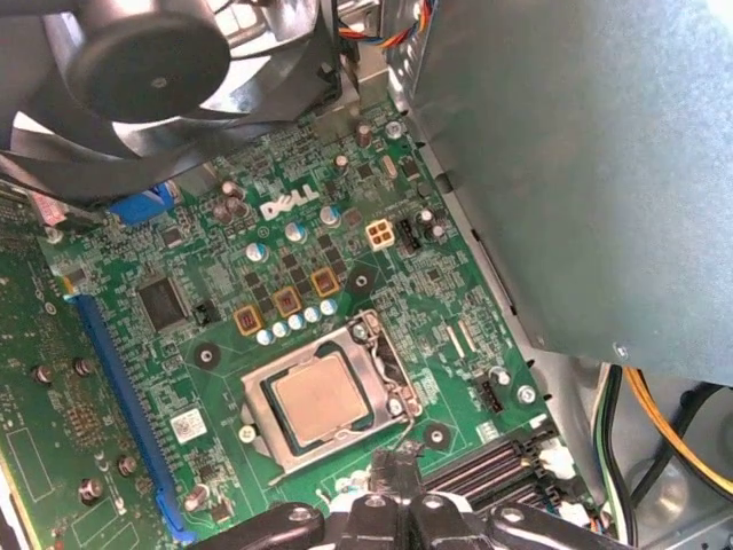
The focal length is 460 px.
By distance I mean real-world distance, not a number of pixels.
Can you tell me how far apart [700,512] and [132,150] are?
27.7cm

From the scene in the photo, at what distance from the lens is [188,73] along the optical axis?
110mm

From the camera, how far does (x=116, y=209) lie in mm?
185

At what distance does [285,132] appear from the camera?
207 millimetres

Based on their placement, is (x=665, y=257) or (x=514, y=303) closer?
(x=665, y=257)

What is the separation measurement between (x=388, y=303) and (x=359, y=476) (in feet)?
0.245

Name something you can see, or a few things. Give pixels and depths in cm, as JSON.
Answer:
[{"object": "large fan", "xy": [139, 69], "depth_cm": 10.1}, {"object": "grey metal box", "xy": [596, 172], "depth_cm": 10.9}, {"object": "cpu", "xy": [323, 395], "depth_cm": 19.3}]

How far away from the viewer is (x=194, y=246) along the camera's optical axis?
0.202m

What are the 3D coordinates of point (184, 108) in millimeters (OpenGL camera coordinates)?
(-48, 47, -121)

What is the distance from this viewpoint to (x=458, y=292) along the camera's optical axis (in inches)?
8.02

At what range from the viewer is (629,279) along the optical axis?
11.6 cm

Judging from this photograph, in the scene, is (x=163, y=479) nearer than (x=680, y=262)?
No

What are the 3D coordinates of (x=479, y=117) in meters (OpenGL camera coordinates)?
(0.040, 0.057, -0.157)

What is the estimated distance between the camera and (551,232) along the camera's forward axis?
14.5 centimetres

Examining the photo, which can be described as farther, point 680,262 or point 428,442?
point 428,442

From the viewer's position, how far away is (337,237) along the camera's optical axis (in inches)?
8.03

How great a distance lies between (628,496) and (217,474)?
0.178m

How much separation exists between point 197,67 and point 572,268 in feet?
0.398
